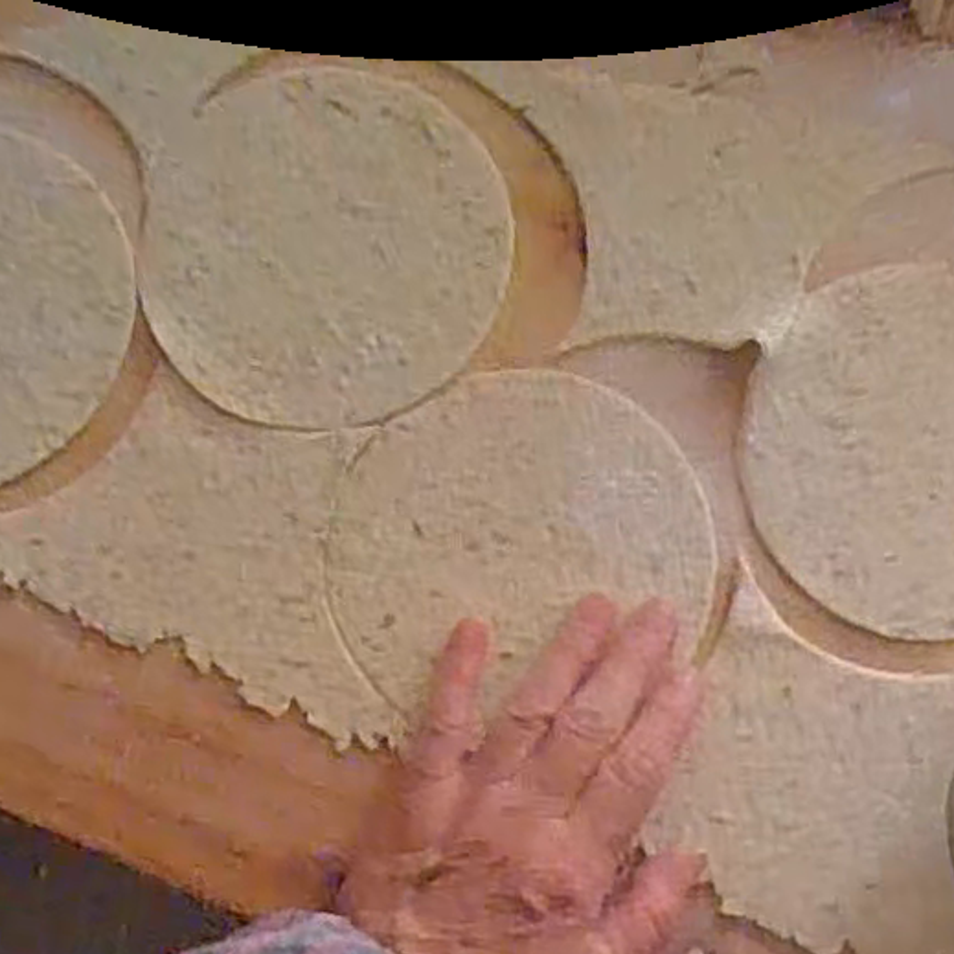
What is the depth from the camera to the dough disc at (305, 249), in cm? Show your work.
Edge pixels: (145, 251), (513, 249)
True size across the view: about 13.7 cm
Size in pixels = sqrt((513 - 145)^2 + (251 - 249)^2) = 368 px
Focal length: about 1210 px
Depth = focal length * true size / size in pixels = 1210 * 13.7 / 368 = 45.0 cm
